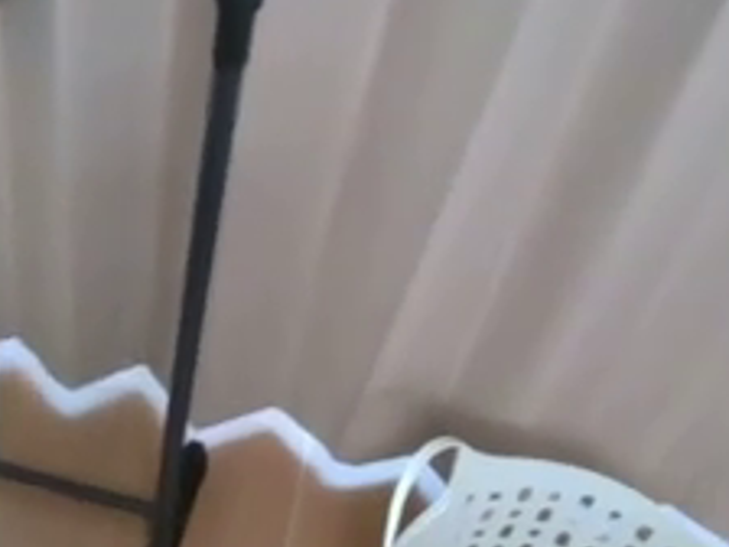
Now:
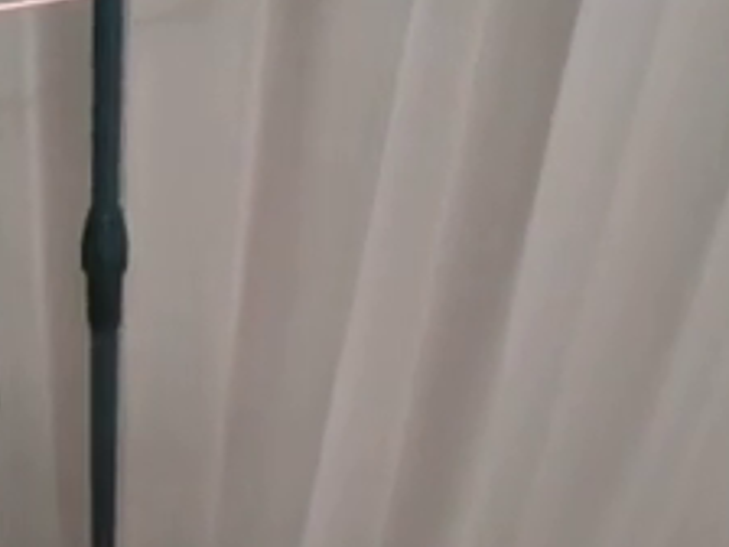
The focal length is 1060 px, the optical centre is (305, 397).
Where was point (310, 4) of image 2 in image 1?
out of view
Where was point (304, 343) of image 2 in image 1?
[435, 111]
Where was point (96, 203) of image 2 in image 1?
out of view
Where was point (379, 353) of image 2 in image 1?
[513, 135]
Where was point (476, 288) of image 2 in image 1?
[635, 80]
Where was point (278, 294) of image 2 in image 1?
[417, 53]
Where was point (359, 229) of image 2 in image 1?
out of view
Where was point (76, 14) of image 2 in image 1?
out of view
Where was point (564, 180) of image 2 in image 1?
out of view
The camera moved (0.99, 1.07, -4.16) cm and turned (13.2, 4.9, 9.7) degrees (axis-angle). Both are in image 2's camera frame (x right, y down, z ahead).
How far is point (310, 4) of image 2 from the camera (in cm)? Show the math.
In image 1: out of view, so can't triangulate
Depth by eye ≈ 92.9 cm
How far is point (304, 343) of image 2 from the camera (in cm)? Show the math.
In image 1: (435, 111)
Lens distortion: small
Without the rotation = (435, 111) rotated by (-13.2, -4.9, -9.7) degrees = (313, 352)
Shift in x = 313 - 304 = 9 px, too small to triangulate
Depth by eye ≈ 113.2 cm
